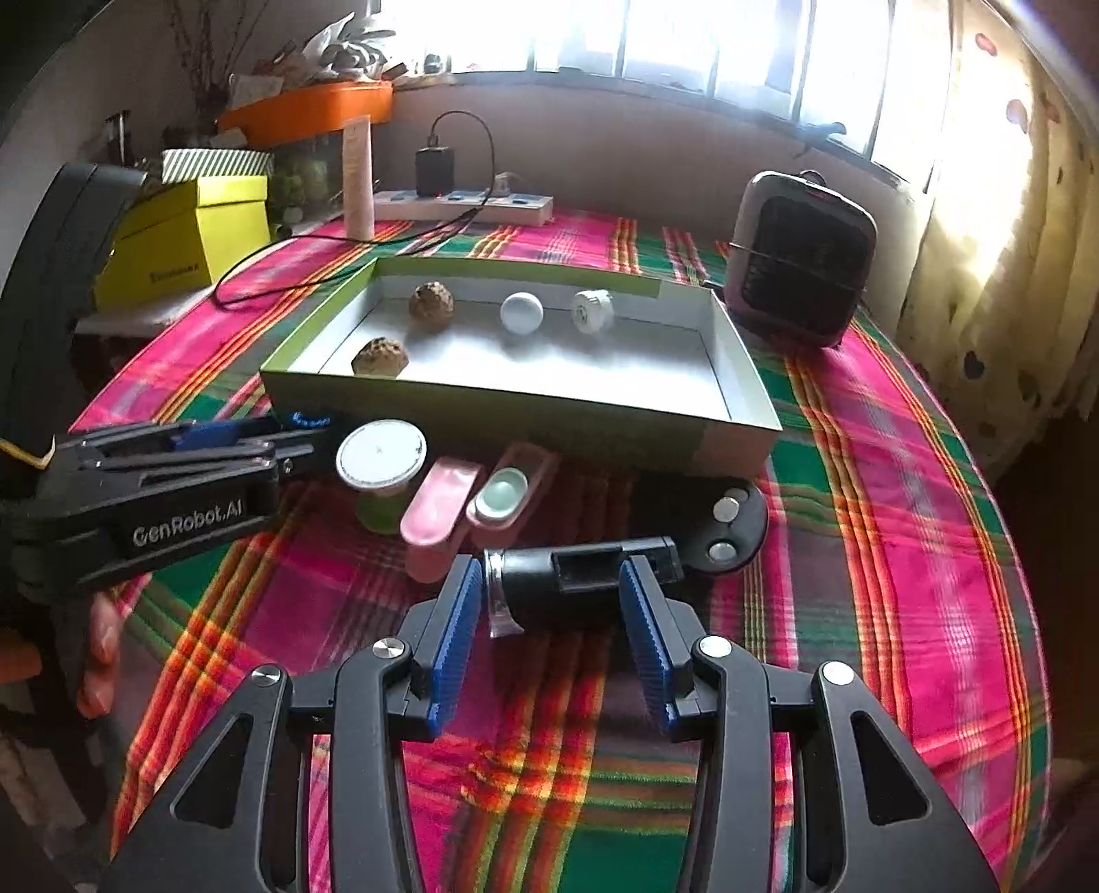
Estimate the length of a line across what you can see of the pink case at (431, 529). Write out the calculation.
Physical span ≈ 4.7 cm
Endpoints: (410, 576), (464, 460)
Span in the image = √((464 − 410)² + (576 − 460)²) = 128 px
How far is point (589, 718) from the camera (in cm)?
11.5
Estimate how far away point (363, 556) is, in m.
0.148
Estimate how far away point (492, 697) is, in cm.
11.8
